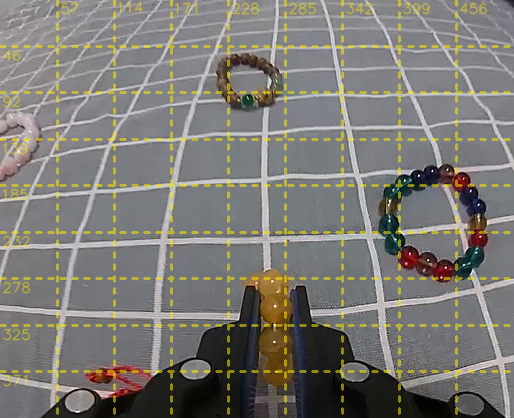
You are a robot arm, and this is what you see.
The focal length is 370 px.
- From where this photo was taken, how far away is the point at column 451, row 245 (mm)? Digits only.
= 162
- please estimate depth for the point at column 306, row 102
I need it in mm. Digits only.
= 234
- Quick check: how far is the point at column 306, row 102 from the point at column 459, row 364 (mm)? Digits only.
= 178
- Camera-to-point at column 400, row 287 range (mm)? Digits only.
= 155
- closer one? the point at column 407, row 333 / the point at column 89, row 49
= point at column 407, row 333
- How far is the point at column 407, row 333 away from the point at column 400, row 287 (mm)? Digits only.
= 22
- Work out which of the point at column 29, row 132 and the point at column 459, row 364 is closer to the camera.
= point at column 459, row 364
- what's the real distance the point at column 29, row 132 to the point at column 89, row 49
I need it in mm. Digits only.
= 143
